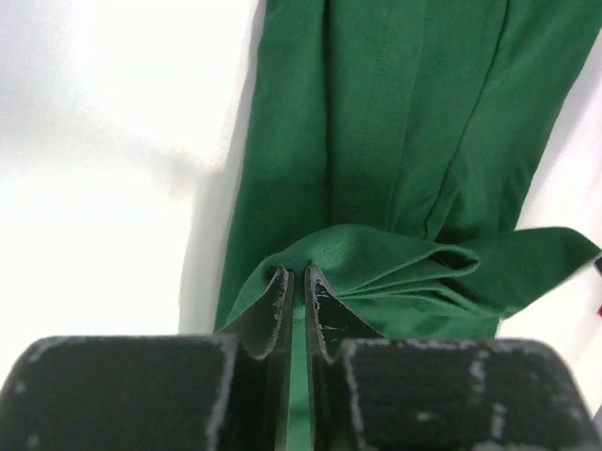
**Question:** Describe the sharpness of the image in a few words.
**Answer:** Slightly soft and blurry

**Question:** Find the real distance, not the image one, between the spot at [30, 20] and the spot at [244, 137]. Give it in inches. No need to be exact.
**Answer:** 3 inches

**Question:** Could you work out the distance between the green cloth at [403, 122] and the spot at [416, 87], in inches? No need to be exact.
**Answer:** 1 inch

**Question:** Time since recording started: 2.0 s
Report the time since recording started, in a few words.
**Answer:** 2.0 s

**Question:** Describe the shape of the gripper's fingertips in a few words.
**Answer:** Narrow, tapering to points

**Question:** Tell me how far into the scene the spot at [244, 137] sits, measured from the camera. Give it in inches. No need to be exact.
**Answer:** 7 inches

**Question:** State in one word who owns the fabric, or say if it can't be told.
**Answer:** Unknown

